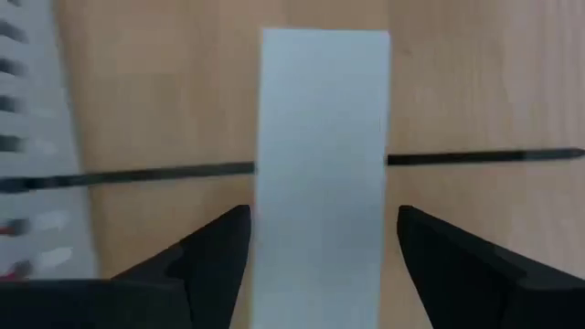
How big a vertical shift, in the gripper frame, aims the gripper at the white strip @ <325, 69>?
A. down by 4.9 centimeters
B. up by 4.9 centimeters
Answer: B.
distance from camera to the white strip @ <325, 69>?
A. 13.1 centimeters
B. 8.8 centimeters
Answer: A.
